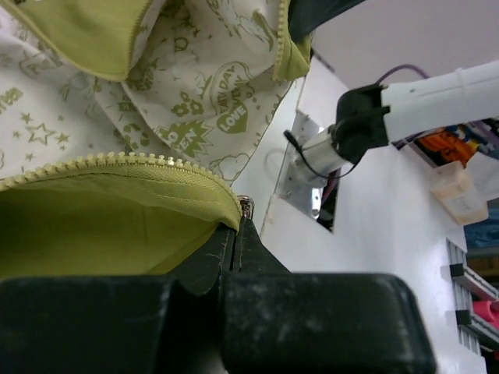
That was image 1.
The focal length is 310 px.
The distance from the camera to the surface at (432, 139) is 855 mm.
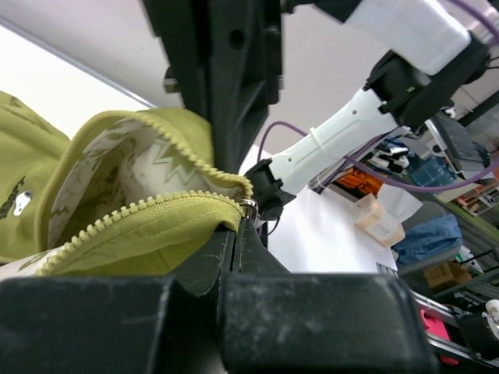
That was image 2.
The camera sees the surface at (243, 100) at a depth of 172 mm.
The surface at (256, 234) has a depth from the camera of 121 mm.
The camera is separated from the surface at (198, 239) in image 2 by 130 mm.
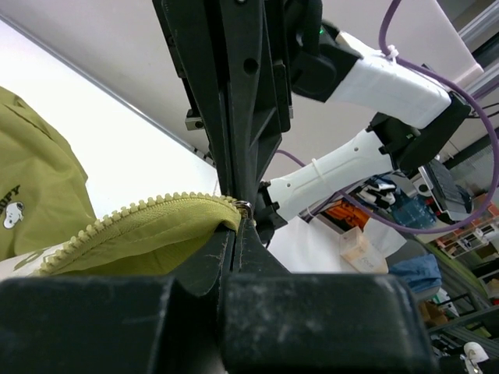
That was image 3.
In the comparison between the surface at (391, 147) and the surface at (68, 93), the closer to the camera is the surface at (391, 147).
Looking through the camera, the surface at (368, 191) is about 986 mm away.
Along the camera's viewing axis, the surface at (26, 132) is 400 mm out.
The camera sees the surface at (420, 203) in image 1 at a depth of 737 mm.
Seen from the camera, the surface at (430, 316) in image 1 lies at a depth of 585 mm.
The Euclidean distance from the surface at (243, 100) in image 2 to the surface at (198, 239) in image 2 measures 84 mm.
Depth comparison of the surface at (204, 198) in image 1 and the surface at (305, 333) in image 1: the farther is the surface at (204, 198) in image 1.
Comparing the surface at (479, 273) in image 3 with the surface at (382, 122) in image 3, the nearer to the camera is the surface at (382, 122) in image 3.
